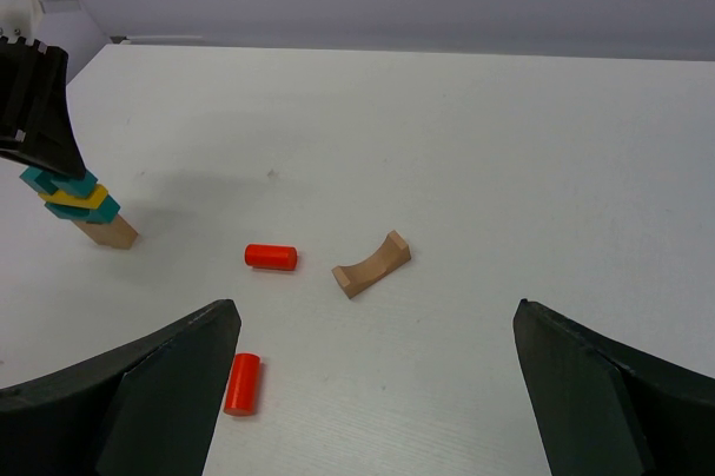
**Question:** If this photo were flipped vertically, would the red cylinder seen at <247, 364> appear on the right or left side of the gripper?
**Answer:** Left

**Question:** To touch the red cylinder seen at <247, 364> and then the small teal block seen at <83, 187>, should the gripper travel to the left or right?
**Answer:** Left

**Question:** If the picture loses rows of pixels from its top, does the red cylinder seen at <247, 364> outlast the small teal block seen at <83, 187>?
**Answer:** Yes

